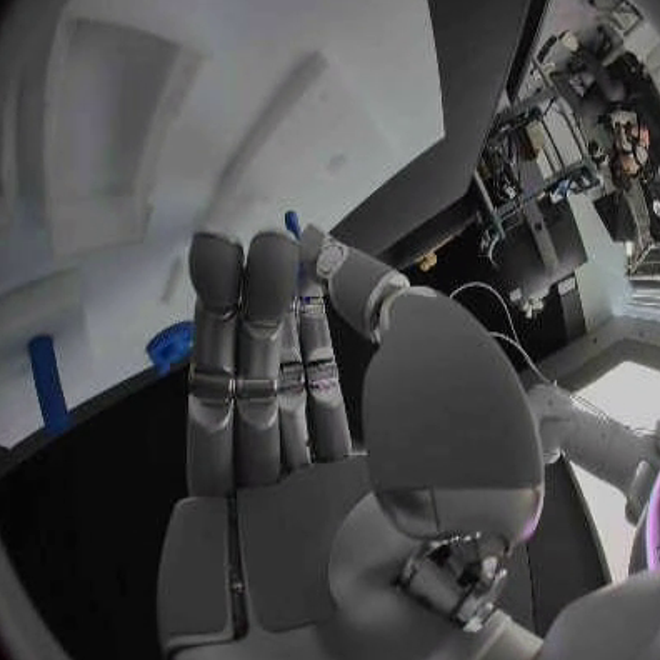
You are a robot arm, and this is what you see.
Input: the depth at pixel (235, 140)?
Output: 8.2 centimetres
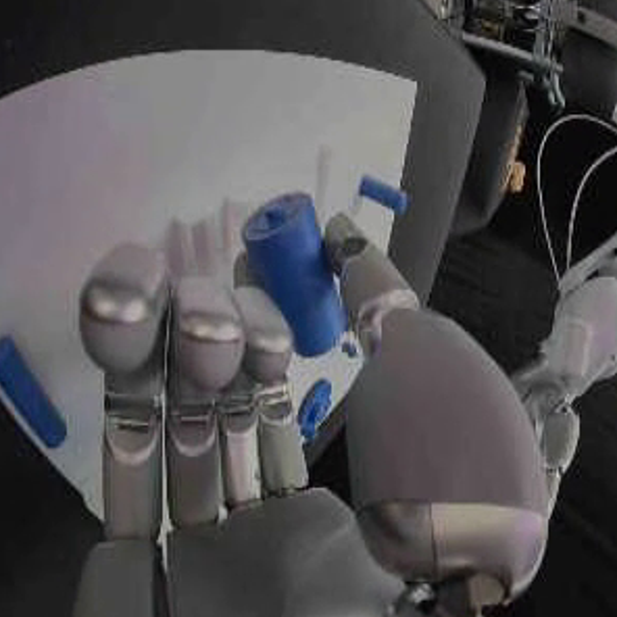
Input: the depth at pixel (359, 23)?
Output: 17.3 centimetres
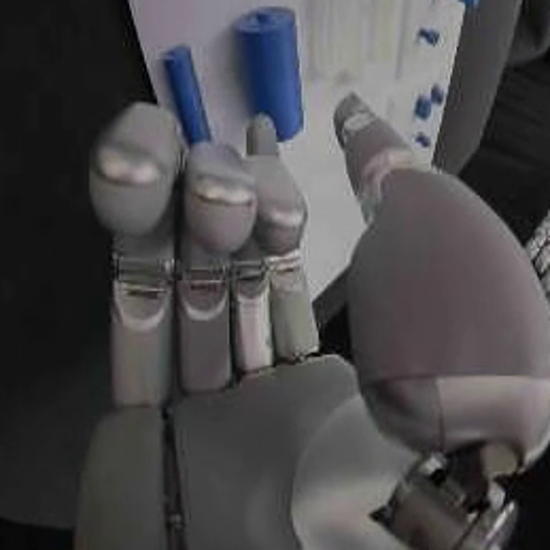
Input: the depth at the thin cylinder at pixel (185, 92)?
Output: 12.4 centimetres
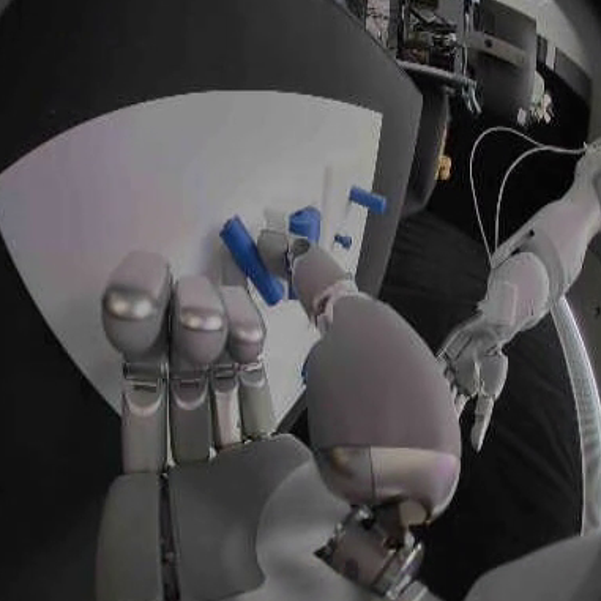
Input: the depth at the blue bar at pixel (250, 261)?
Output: 13.0 centimetres
